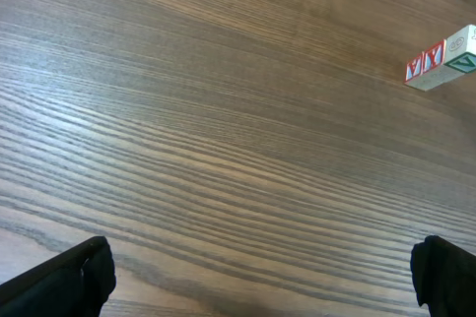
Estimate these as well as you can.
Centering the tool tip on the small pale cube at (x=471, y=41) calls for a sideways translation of 0.187 metres right.
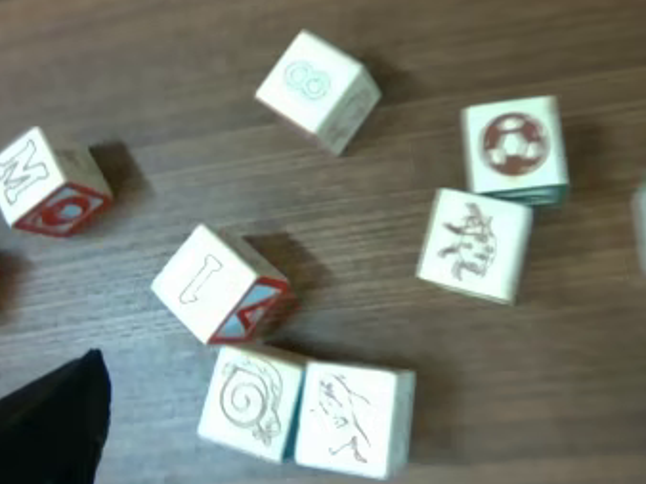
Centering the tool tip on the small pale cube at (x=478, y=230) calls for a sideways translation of 0.024 metres right.
